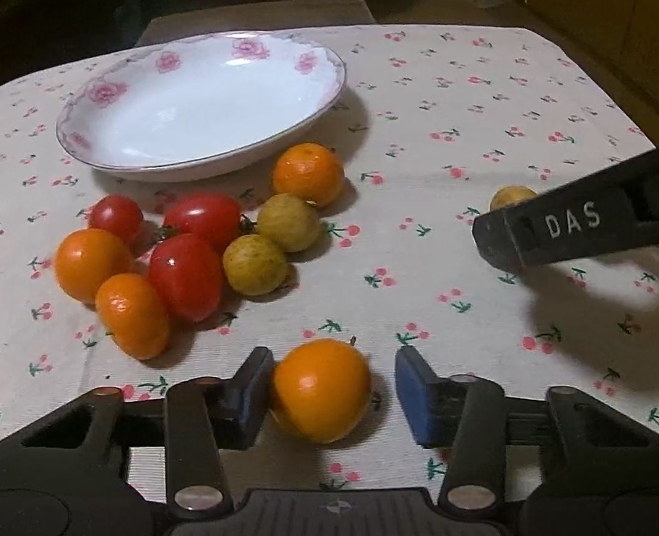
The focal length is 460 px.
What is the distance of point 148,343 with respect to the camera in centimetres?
16.3

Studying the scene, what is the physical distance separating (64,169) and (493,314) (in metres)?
0.269

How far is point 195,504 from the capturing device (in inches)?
2.39

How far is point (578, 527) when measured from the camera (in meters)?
0.050

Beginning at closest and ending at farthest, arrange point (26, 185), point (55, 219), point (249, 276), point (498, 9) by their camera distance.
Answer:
1. point (249, 276)
2. point (55, 219)
3. point (26, 185)
4. point (498, 9)

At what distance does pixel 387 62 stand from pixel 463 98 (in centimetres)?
7.9

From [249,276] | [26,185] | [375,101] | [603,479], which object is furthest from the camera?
[375,101]

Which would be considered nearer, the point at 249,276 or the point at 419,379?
the point at 419,379

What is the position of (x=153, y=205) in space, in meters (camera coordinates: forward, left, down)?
(0.237, 0.096, -0.033)

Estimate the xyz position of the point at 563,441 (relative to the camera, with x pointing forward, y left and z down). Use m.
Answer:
(0.073, -0.042, 0.032)

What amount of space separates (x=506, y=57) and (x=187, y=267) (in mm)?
336

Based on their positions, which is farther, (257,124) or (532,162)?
(257,124)

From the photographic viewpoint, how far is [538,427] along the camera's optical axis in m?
0.090

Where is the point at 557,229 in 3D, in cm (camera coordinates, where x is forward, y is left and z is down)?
(11.1, -6.0, -1.0)

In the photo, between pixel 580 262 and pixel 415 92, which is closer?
pixel 580 262

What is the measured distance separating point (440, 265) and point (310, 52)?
0.185 m

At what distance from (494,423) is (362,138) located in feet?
0.720

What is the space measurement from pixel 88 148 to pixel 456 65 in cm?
28.6

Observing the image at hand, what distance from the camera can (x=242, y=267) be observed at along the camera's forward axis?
18.3cm

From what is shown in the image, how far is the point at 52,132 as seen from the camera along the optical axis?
0.985ft

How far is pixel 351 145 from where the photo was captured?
0.884 ft

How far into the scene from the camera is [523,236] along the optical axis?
12.6 cm

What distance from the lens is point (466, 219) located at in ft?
0.737
